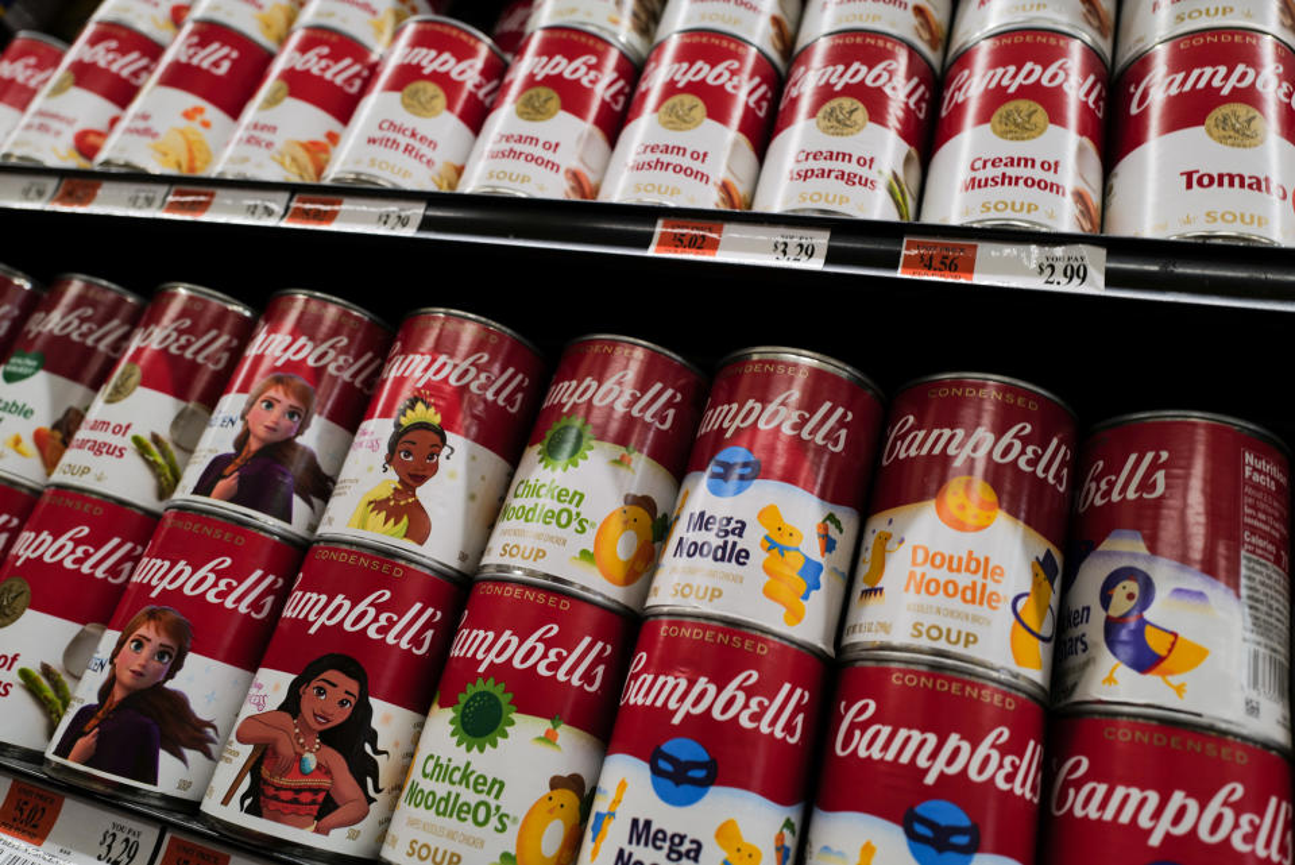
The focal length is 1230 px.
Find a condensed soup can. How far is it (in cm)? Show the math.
Position in the image: (967, 526)
Edges: (948, 656), (989, 375)
Size in pixels = √((989 − 948)² + (656 − 375)²) = 284 px
Actual size ≈ 10.0 cm
Depth = focal length × actual size ÷ size in pixels = 1230 × 10.0 ÷ 284 = 43.3 cm
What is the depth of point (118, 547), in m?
0.530
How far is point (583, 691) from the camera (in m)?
0.449
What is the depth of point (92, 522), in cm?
52.8
